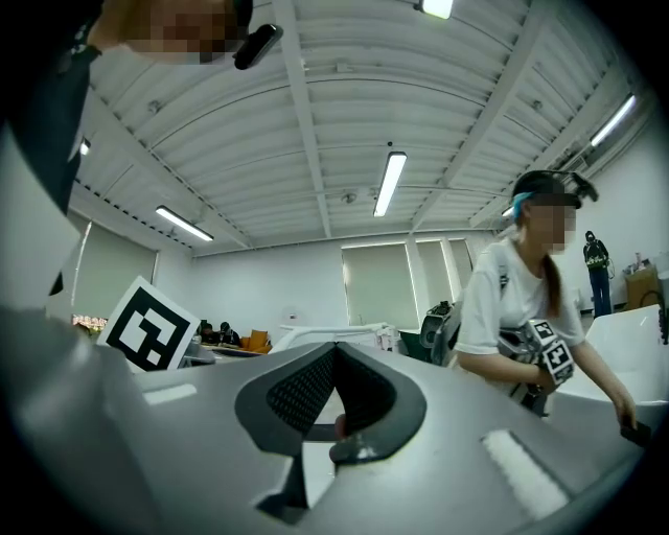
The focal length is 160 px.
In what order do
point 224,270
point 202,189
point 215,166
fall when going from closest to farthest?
1. point 215,166
2. point 202,189
3. point 224,270

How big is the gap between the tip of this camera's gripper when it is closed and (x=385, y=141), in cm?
198.4

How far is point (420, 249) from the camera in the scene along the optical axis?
10.992 feet

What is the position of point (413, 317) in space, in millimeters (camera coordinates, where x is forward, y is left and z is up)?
(3007, -1589, -1087)

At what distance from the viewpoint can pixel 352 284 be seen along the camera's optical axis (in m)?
3.229

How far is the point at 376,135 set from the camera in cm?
134.2

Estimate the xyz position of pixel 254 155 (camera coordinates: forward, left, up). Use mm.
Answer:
(1403, 901, 1202)

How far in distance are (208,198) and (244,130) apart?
1290mm

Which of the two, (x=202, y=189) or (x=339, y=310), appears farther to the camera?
(x=339, y=310)

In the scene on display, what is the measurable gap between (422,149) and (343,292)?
2665 mm

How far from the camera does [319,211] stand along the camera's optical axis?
2626 millimetres

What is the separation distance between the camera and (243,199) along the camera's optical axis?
204.6 centimetres

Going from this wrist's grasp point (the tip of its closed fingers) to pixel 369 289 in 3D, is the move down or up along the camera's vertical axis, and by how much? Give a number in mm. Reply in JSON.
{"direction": "down", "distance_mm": 464}

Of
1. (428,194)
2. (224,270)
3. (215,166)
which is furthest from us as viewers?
(224,270)

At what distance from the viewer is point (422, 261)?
3272mm

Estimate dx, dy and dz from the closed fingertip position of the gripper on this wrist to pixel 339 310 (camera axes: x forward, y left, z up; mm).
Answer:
(2904, -50, -846)

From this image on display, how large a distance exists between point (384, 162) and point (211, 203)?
2.543 metres

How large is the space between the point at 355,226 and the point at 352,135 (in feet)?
6.454

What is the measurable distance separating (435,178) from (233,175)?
276.9cm

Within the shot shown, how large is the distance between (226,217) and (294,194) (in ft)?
4.557

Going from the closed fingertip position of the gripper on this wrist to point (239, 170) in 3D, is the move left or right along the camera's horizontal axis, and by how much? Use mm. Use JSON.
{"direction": "left", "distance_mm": 1161}

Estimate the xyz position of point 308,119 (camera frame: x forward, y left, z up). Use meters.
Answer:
(1.016, 0.232, 1.200)

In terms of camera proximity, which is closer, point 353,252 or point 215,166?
point 215,166

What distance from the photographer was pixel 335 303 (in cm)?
305.6

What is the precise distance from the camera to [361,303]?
122.69 inches

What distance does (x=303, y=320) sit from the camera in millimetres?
2973
